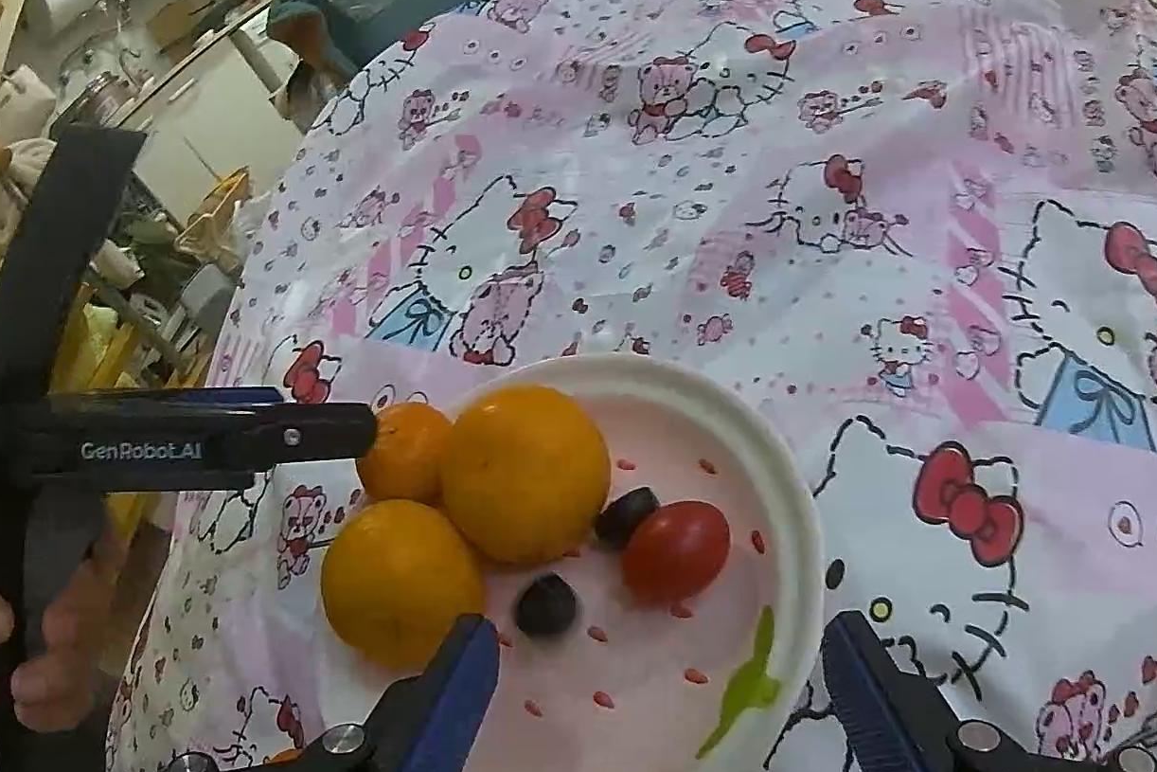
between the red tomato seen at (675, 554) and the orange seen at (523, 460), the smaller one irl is the red tomato.
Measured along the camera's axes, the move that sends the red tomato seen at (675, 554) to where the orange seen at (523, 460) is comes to 0.050 meters left, 0.030 meters up and 0.006 meters forward.
